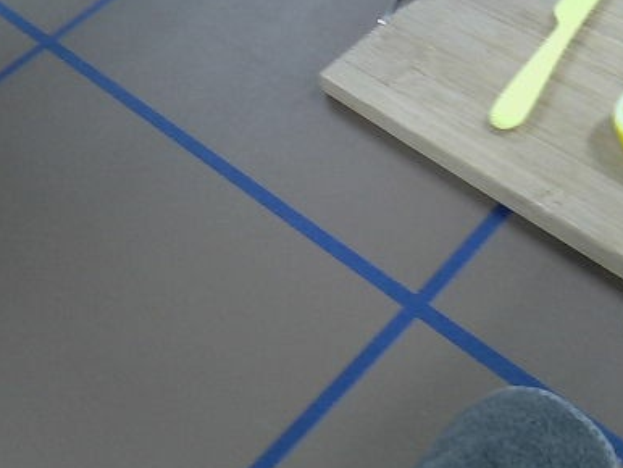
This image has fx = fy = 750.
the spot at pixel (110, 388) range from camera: 42.2 centimeters
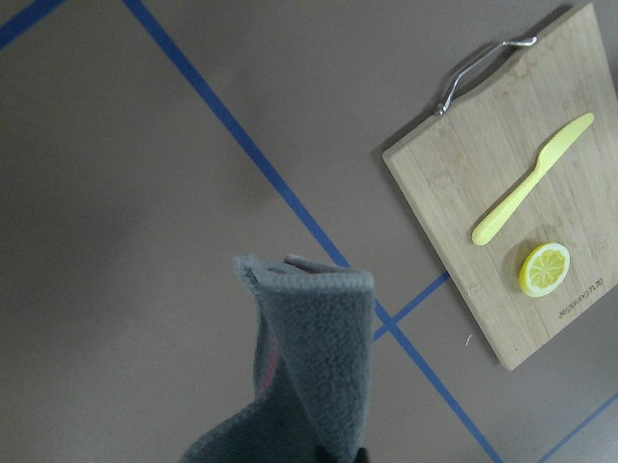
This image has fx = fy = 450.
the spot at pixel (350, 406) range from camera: 12.5 centimeters
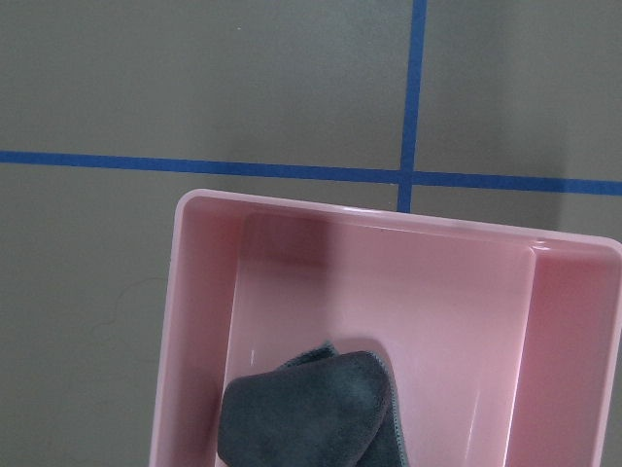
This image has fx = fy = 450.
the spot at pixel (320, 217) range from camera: 34.4 centimeters
